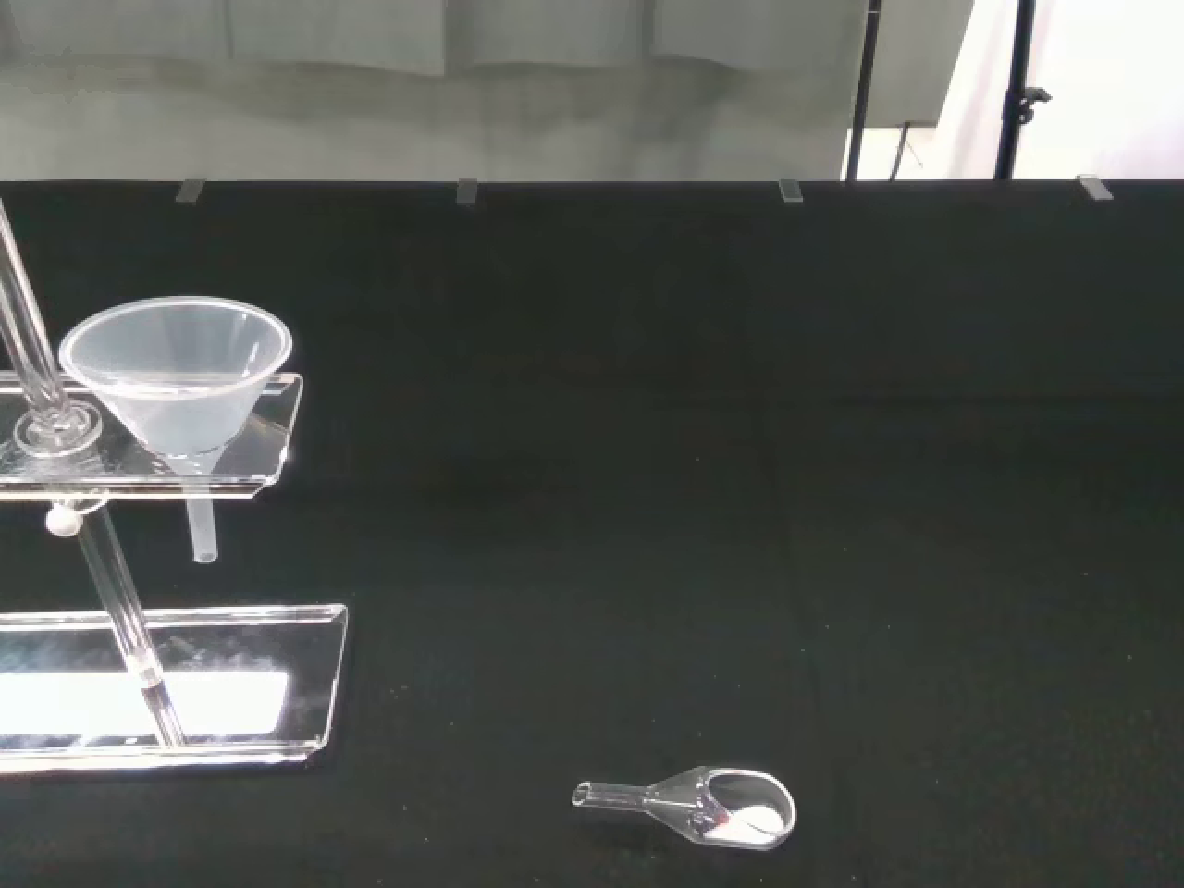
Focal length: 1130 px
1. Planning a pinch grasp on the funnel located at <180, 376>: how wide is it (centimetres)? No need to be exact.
Just about 7 centimetres.
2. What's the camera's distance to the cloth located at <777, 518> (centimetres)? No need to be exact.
About 71 centimetres.
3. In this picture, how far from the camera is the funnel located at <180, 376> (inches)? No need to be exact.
It's roughly 19 inches from the lens.
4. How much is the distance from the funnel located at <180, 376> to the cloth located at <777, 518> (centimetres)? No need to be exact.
It's about 38 centimetres.
